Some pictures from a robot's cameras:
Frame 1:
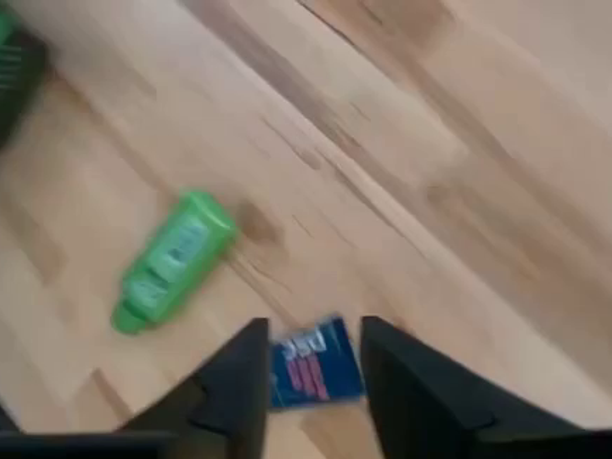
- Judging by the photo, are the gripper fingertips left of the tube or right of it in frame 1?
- right
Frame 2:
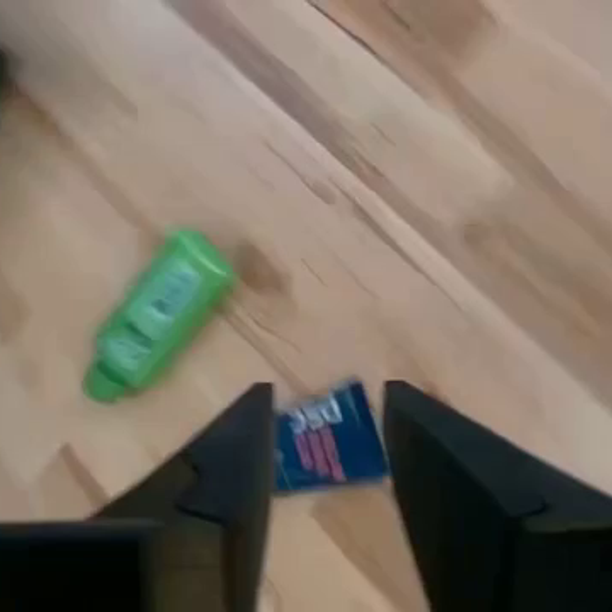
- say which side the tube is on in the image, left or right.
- left
